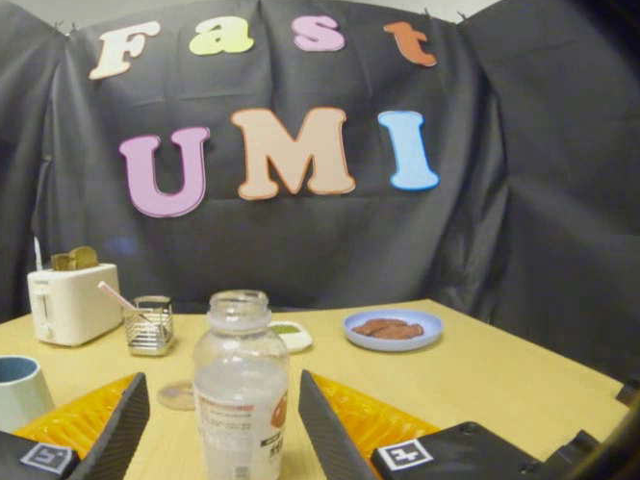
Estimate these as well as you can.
If you measured straight from point column 210, row 388 to point column 347, row 50 with a ruler, what would you get, in centimetres? Round it. Digits only. 118
I'd like to know the distance between point column 299, row 120 and point column 390, row 338. (Unit: centimetres) Round it. Digits only. 72
If you measured from the camera, would point column 259, row 44 or point column 390, row 338 be closer? point column 390, row 338
How far back from the lens is point column 299, row 120, in centimetres? Round it. Digits only. 89
How far off is point column 374, row 43 from whoever took this picture, in centimetres? Round it. Digits only. 95
Looking at this photo, would you say point column 406, row 63 is nearer to the camera than point column 210, row 388? no
Compute the depth of point column 347, row 50 in camera coordinates. (Unit: centimetres) Round it. Digits only. 93
In the actual world, point column 374, row 43 is how far from point column 259, row 44, in centimetres? Round it. Digits only. 42
